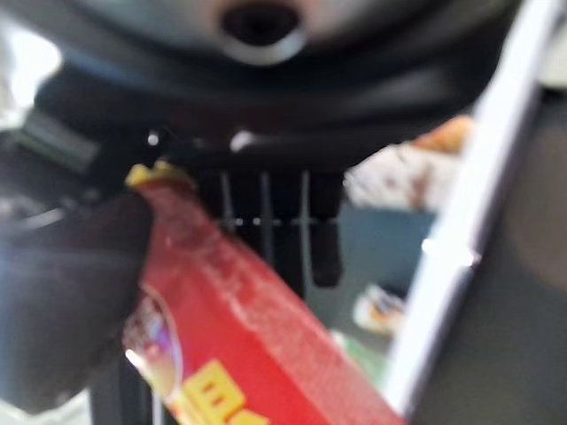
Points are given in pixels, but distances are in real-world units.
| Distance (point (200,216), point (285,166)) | 1.3 inches |
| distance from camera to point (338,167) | 3.3 inches |
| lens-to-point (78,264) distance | 2.4 inches |
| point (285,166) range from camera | 3.2 inches |
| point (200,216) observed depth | 3.5 inches |
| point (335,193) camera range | 4.1 inches |
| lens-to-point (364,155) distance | 3.1 inches |
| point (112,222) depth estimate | 2.5 inches |
